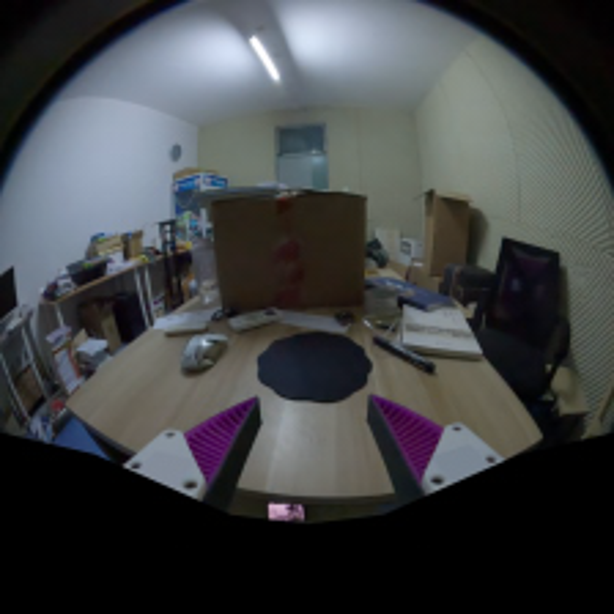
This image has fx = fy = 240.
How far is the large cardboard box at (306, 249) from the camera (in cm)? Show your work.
True size ~ 40.4 cm
Endpoints: (216, 254), (364, 247)
Size in the image = sqrt((364 - 216)**2 + (254 - 247)**2) = 148 px
Depth = focal length * true size / size in the image = 240 * 40.4 / 148 = 65.5 cm
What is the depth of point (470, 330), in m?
0.459
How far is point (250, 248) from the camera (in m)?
0.611
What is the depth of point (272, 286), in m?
0.652
